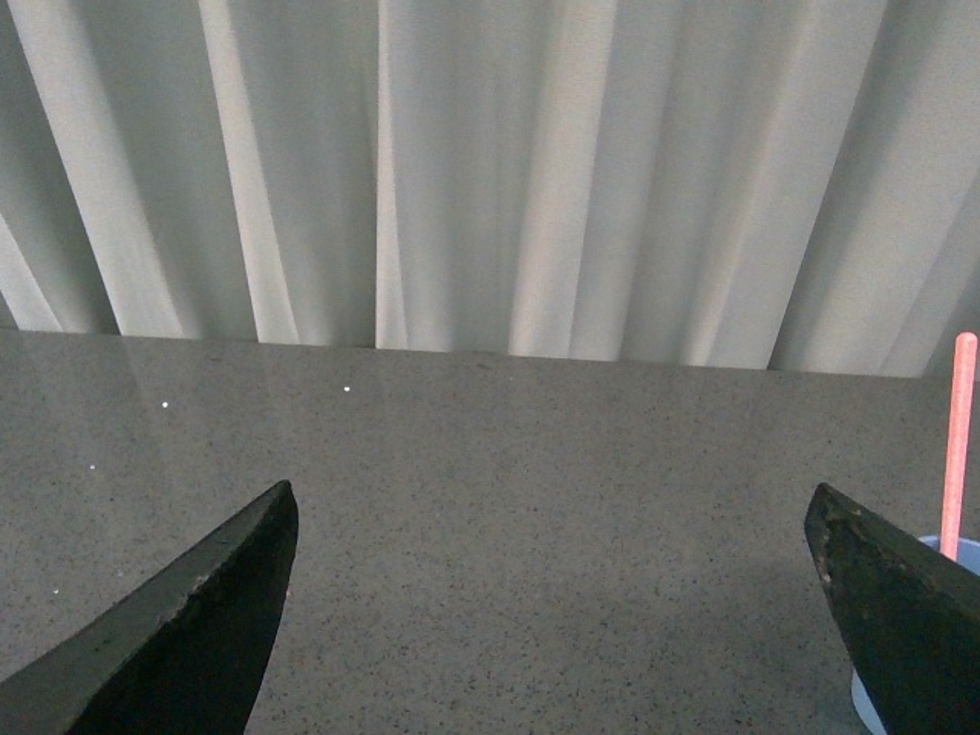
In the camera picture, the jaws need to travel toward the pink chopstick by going down.
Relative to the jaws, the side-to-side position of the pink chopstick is 22 cm right.
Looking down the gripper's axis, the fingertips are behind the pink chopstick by 15 cm.
